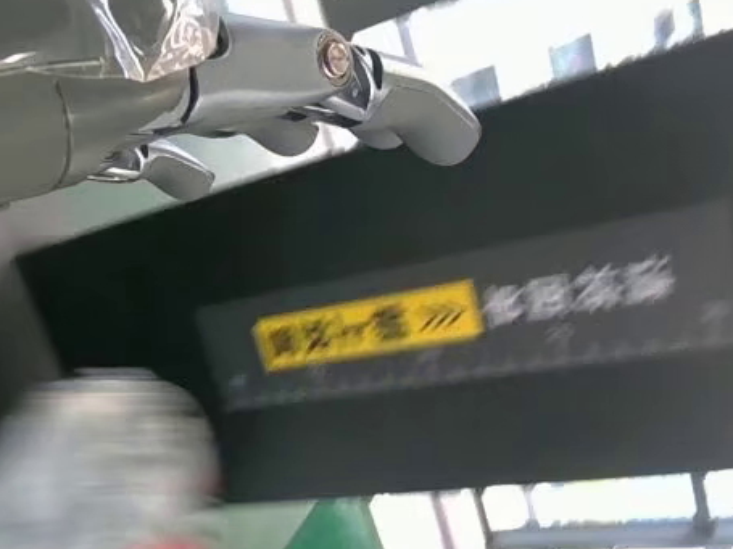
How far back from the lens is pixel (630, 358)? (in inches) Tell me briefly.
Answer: Pixel (630, 358) has a depth from the camera of 8.3 inches.
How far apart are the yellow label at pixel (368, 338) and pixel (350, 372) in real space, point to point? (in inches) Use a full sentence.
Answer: A straight line from the yellow label at pixel (368, 338) to pixel (350, 372) would be 0.6 inches long.
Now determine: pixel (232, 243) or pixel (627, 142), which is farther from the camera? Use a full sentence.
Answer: Comparing pixel (627, 142) and pixel (232, 243), the more distant object is pixel (232, 243).
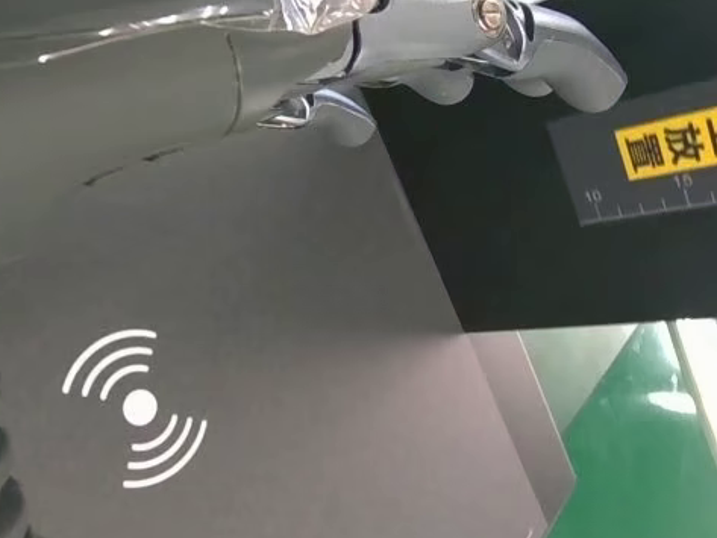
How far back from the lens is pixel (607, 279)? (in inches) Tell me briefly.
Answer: Pixel (607, 279) has a depth from the camera of 9.5 inches.
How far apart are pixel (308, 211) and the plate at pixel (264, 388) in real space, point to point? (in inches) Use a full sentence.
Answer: A straight line from pixel (308, 211) to the plate at pixel (264, 388) would be 2.7 inches long.
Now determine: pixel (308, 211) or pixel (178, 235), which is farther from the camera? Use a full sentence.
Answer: Comparing pixel (178, 235) and pixel (308, 211), the more distant object is pixel (308, 211).
